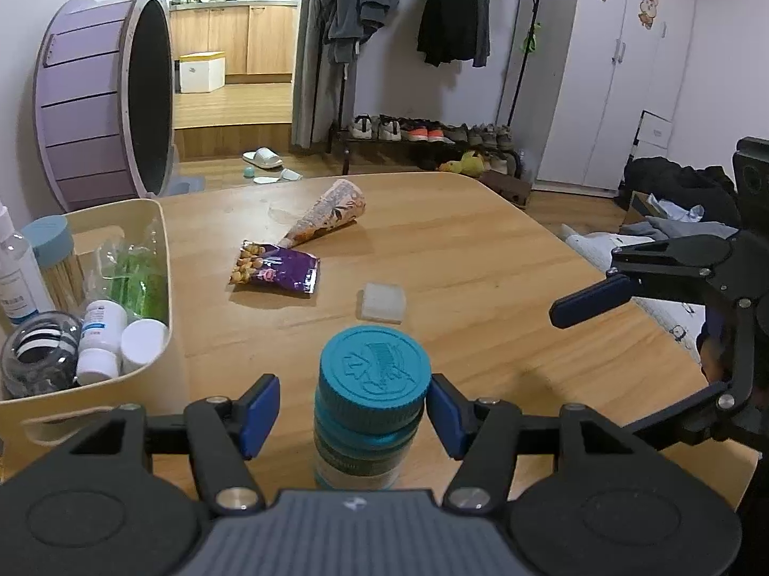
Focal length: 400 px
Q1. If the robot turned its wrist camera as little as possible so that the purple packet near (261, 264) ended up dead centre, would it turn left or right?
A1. Left

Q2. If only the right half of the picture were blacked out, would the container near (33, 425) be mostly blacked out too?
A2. No

